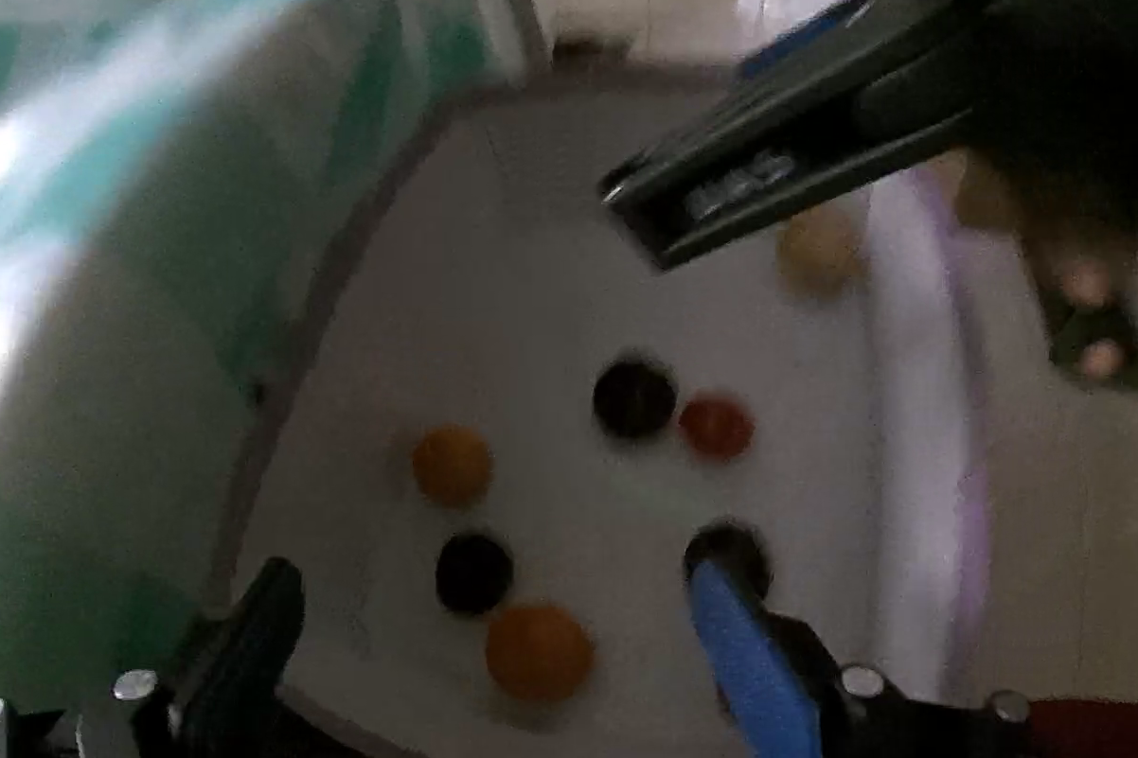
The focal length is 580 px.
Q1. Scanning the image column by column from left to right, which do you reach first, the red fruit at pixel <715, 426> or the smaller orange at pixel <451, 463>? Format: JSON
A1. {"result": "the smaller orange"}

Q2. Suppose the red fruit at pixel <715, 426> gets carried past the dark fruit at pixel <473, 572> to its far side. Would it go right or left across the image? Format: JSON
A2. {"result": "left"}

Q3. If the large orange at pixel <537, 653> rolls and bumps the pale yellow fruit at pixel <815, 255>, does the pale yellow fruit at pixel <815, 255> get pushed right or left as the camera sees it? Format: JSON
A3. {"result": "right"}

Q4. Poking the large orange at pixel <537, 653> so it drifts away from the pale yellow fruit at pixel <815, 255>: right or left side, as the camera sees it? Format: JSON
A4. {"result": "right"}

